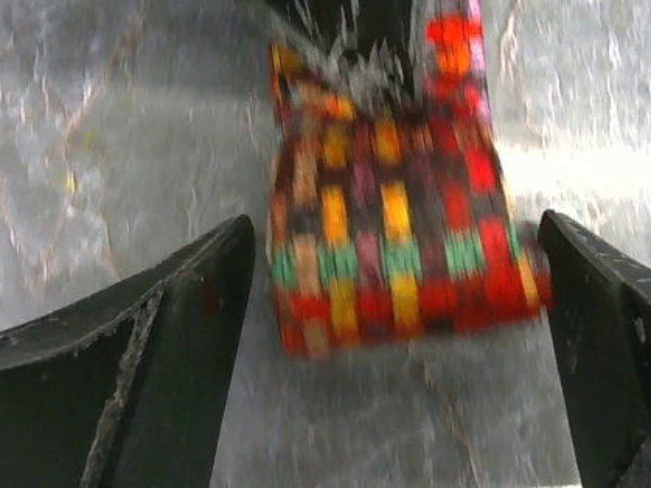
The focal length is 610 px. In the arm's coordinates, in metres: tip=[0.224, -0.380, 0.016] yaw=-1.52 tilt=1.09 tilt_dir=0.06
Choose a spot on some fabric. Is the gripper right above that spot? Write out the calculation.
Fabric: pixel (396, 244)
Spot straight below the gripper: (396, 230)
Offset right in the image ~ 0.001 m
Offset up in the image ~ -0.005 m
Image right, in the arm's axes = (cos(yaw), sin(yaw)) = (cos(-1.52), sin(-1.52)) = (0.051, -0.999)
Image up, in the arm's axes = (-sin(yaw), cos(yaw)) = (0.999, 0.051)
Move = offset right * image right + offset up * image up = 0.001 * (0.051, -0.999) + (-0.005) * (0.999, 0.051) = (-0.005, -0.001) m
Goal = tip + move = (0.224, -0.380) + (-0.005, -0.001) = (0.219, -0.381) m
Length of the move = sqrt((-0.005)**2 + (-0.001)**2) = 0.005 m
Lined up (within 0.02 m)? 0.005 < 0.02, so yes
